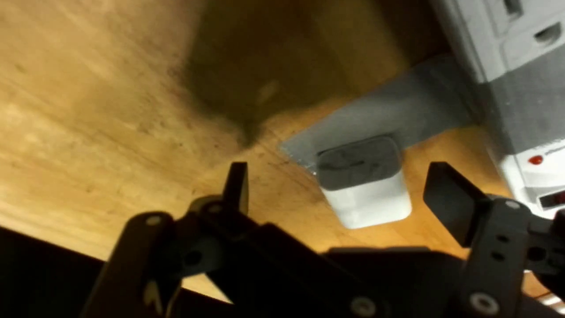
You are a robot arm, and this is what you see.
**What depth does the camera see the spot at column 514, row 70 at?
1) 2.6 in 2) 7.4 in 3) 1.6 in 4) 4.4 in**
4

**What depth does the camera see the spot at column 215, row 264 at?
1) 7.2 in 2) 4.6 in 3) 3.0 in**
2

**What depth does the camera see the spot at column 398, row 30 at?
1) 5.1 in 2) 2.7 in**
1

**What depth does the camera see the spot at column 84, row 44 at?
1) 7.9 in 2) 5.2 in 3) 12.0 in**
2

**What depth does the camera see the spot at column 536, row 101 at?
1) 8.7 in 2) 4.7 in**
2

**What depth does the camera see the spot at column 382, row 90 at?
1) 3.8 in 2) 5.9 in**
2

